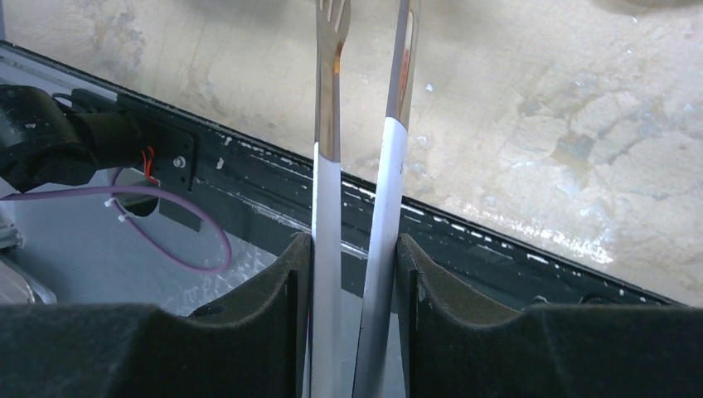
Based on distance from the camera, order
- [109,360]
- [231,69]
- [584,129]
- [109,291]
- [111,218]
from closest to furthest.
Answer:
[109,360]
[584,129]
[231,69]
[111,218]
[109,291]

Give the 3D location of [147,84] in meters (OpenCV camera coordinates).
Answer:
(-0.244, -0.138, 0.412)

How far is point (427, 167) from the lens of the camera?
319 millimetres

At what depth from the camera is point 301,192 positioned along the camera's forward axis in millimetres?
370

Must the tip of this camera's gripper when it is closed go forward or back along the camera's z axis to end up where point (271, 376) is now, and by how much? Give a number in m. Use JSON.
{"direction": "back", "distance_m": 0.077}

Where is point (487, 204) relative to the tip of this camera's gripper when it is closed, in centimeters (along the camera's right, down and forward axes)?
(11.3, -1.5, 15.9)

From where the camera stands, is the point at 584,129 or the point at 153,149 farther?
the point at 153,149

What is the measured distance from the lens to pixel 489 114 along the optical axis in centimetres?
28.9

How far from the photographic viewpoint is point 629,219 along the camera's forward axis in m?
0.272

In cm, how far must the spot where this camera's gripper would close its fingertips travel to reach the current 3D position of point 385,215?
1.9

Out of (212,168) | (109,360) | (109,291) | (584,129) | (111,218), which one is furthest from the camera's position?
(109,291)

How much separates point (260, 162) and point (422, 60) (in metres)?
0.194

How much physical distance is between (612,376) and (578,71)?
0.290 m

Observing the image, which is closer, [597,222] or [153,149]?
[597,222]

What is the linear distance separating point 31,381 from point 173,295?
0.514 metres

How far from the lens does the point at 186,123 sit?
40.3cm

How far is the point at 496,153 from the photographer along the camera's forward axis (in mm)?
295

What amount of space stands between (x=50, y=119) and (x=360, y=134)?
0.281m

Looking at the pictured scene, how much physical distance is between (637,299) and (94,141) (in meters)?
0.523

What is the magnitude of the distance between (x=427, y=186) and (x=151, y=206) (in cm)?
35.1

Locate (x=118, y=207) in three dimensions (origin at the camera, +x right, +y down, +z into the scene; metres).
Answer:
(-0.314, 0.005, 0.465)

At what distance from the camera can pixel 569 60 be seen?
26.0 centimetres

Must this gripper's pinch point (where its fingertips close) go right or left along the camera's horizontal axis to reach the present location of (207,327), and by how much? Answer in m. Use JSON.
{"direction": "left", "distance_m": 0.017}

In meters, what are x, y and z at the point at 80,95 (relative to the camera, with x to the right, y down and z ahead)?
(-0.352, -0.137, 0.448)

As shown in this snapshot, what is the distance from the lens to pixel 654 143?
254mm

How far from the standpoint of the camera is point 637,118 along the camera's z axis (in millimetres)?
254
